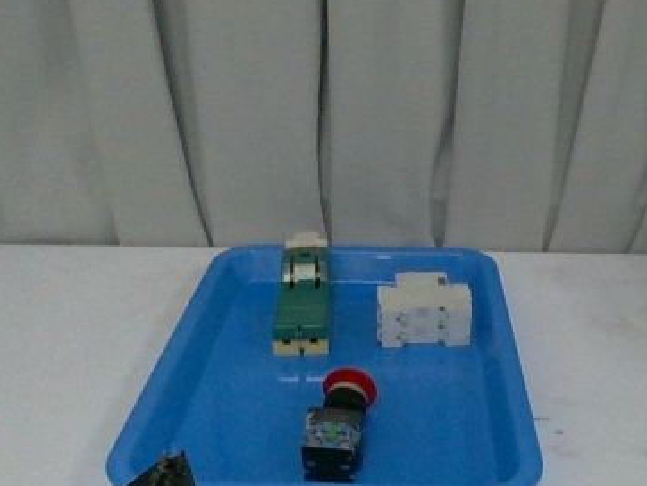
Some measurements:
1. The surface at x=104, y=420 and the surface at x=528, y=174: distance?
About 43.8 centimetres.
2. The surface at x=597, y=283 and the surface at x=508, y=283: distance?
About 9.0 centimetres.
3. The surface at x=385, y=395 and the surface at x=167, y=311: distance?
About 22.5 centimetres.
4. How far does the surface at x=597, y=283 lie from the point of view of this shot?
That's 68.0 centimetres.
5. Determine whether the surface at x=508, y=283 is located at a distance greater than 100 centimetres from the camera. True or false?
false
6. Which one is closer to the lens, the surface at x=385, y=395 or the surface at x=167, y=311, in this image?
Pretty sure it's the surface at x=385, y=395.
